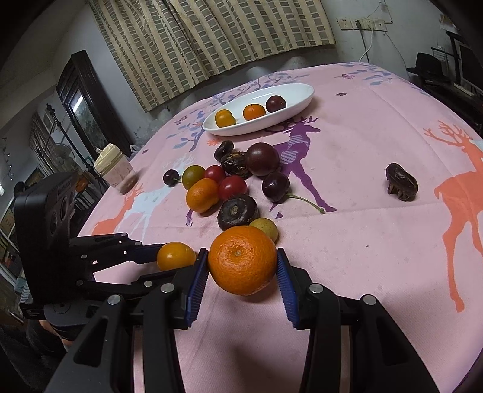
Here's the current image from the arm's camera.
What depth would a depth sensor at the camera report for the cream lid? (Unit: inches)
13.6 inches

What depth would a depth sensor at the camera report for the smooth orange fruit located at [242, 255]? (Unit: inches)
4.0 inches

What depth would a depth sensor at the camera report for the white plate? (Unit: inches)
10.4 inches

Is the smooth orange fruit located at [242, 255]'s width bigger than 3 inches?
no

